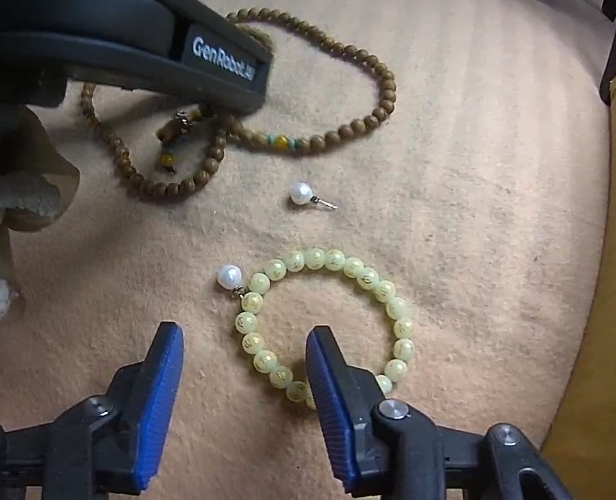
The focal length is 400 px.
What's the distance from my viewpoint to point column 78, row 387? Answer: Approx. 126mm.
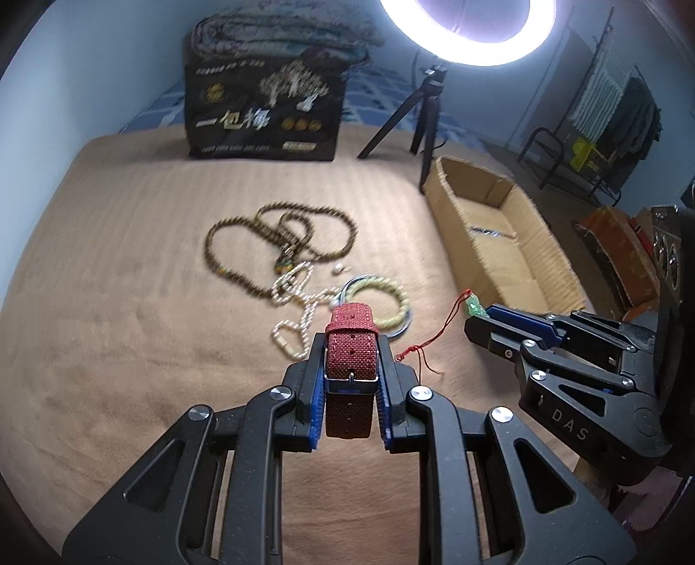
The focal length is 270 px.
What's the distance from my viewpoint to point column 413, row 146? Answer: Approx. 464mm.
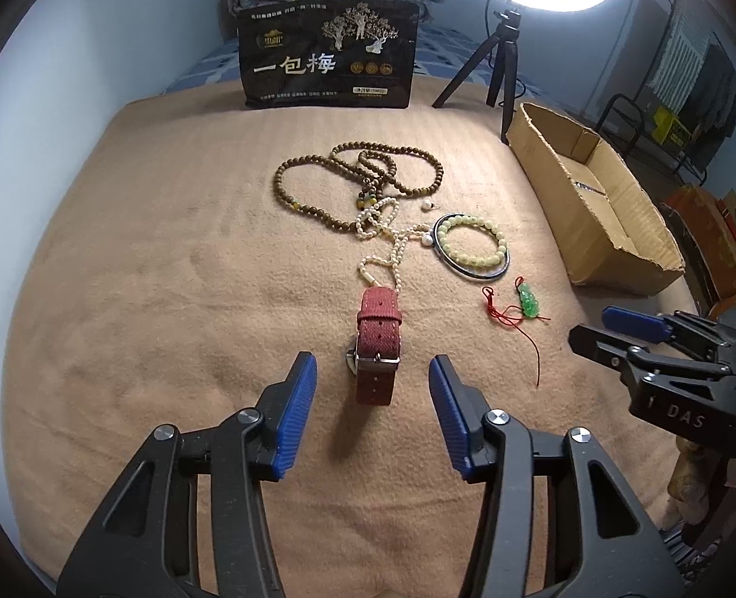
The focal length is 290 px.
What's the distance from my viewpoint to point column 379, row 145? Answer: Approx. 285mm.
